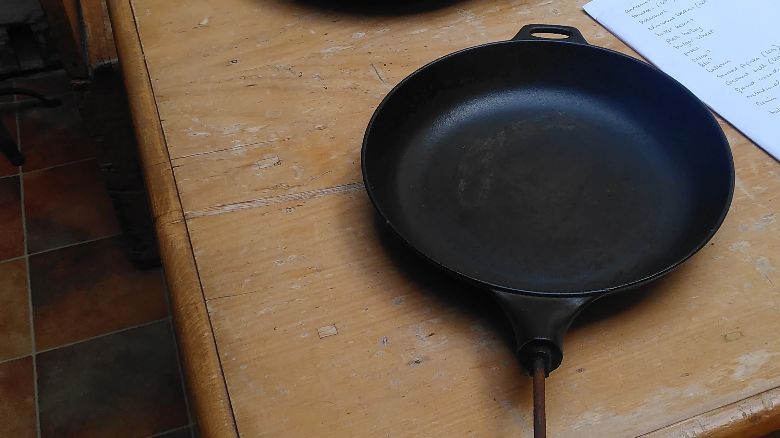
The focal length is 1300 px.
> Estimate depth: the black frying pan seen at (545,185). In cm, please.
99.8 cm
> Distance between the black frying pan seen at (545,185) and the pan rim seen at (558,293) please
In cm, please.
12.5 cm
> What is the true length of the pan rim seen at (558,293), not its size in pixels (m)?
0.258 m
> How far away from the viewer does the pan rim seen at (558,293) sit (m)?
0.895 m
